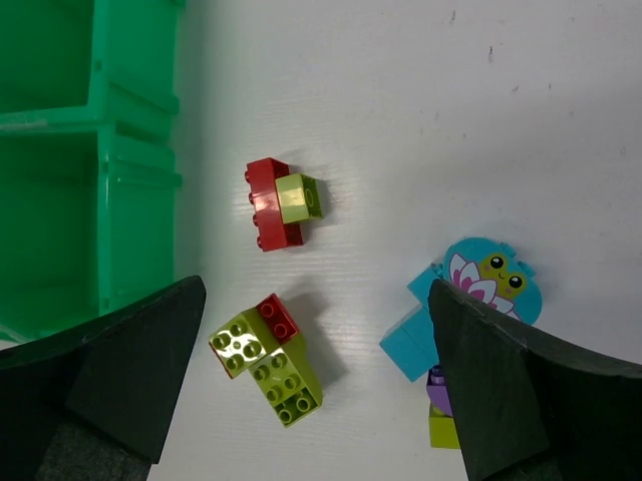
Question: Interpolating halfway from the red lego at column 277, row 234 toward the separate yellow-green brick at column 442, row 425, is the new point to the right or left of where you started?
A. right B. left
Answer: A.

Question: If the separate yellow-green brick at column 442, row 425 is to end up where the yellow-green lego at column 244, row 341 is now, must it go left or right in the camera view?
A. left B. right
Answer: A.

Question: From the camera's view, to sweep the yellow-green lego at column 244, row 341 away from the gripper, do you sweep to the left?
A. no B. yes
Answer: B.

